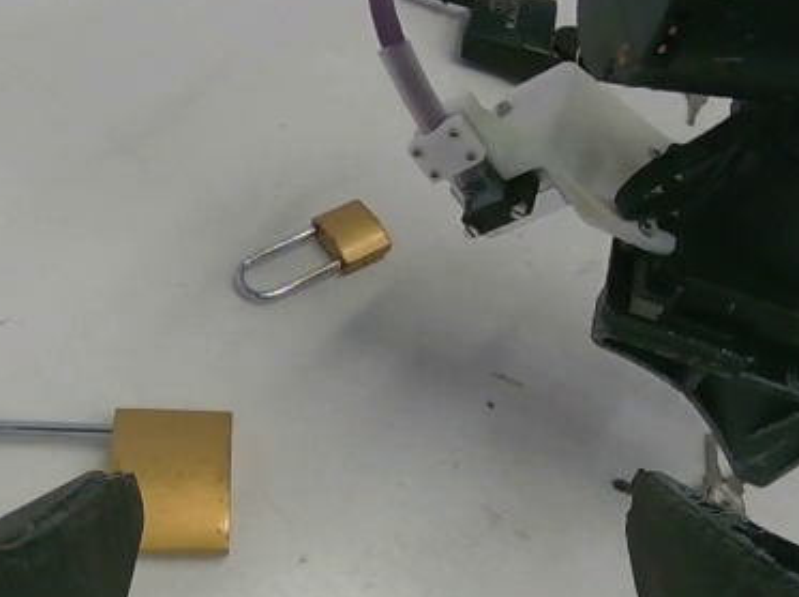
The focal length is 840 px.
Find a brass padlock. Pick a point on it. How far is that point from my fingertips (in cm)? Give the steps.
Where the fingertips would meet: pixel (378, 493), depth ~ 14.9 cm
Brass padlock: pixel (350, 234), depth ~ 38.7 cm
Forward = object depth - fingertip depth = 38.7 - 14.9 = 23.8 cm
Right of the fingertips ~ -1.3 cm
Down from the fingertips ~ -9.0 cm
Straight-line distance = sqrt(forward**2 + right**2 + down**2) = sqrt(23.8**2 + (-1.3)**2 + (-9.0)**2) = 25.5 cm
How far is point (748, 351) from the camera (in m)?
0.26
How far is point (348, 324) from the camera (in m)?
0.38
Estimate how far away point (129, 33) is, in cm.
43.4
